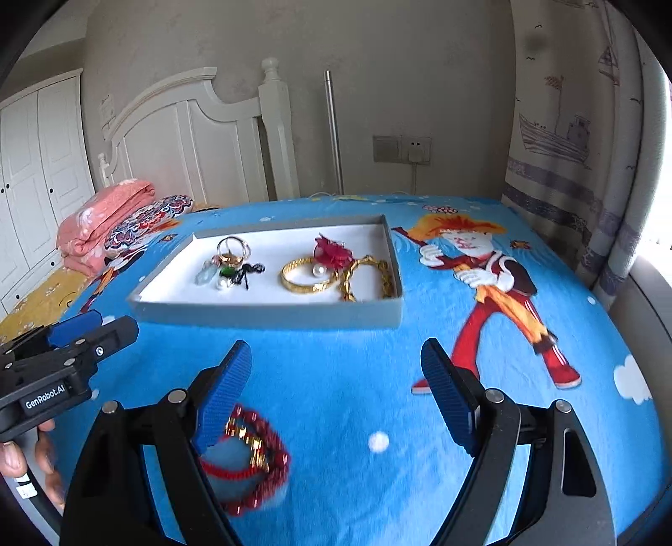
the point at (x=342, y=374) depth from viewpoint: 181 mm
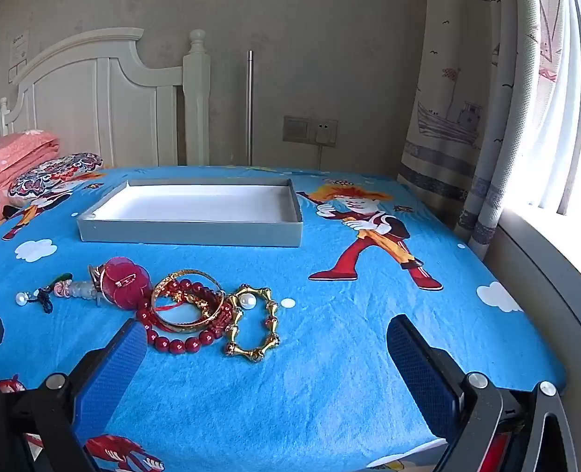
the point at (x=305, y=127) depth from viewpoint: 908 mm
